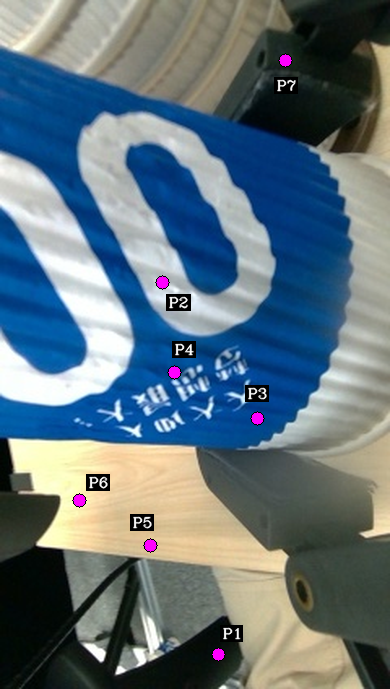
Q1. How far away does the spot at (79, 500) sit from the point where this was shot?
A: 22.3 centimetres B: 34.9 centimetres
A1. B

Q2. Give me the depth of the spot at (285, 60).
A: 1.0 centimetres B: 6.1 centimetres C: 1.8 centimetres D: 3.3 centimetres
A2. B

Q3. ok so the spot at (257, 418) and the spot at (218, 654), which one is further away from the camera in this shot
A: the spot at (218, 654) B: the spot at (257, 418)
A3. A

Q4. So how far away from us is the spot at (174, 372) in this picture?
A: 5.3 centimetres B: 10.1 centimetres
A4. A

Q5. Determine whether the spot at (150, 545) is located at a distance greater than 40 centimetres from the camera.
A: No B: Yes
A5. A

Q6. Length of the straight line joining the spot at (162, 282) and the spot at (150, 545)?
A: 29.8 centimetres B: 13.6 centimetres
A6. A

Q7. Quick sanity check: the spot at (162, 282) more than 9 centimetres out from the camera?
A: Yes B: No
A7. B

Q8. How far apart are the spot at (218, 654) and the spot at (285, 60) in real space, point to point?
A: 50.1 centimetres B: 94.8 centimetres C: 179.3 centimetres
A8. A

